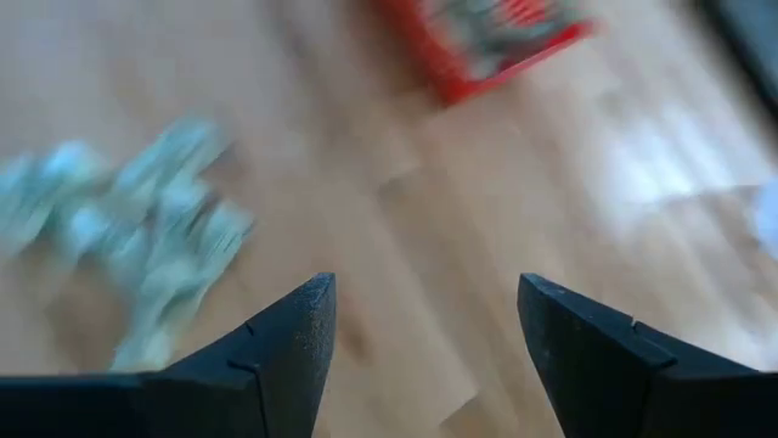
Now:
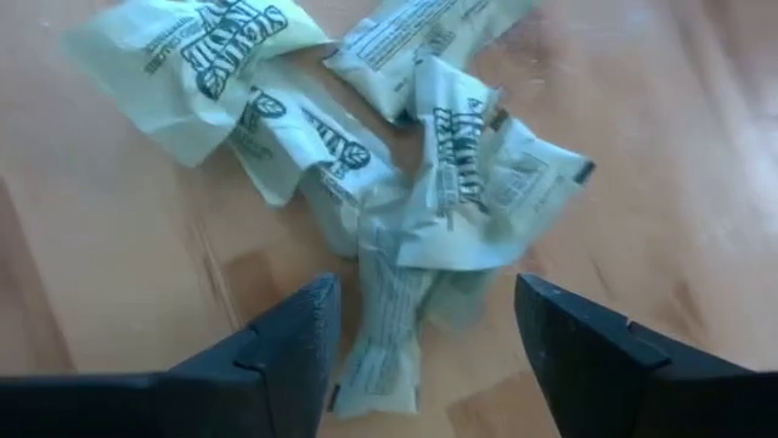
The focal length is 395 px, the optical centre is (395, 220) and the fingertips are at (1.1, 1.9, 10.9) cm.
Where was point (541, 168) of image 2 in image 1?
[227, 230]
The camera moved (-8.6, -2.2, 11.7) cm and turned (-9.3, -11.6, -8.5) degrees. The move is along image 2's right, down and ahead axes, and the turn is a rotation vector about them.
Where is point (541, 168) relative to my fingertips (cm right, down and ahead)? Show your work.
Same point in image 1: (227, 230)
Lens distortion: small
Corrected for the turn = (227, 230) rotated by (9.3, 11.6, 8.5) degrees = (318, 149)
Parallax in x = 318 − 541 = -223 px
Pixels from centre = 318 − 395 = -77 px
Depth = (focal length × move right − pixels from centre × move ahead) / parallax = (395 × (-8.6) − (-77) × 11.7) / (-223) = (-3397 − (-900.9)) / (-223) = -2496.1 / (-223) = 11.2 cm
Right of the camera = (x − centre x) × depth / focal length = (541 − 395) × 11.2 / 395 = 4.1 cm
Down from the camera = (y − centre y) × depth / focal length = (168 − 220) × 11.2 / 395 = -1.5 cm
Offset = (right, down, depth) − fingertips = (4.1, -1.5, 11.2) − (1.1, 1.9, 10.9) = (3.0, -3.4, 0.3) cm
If I closed now, would that point be between the fingertips? no
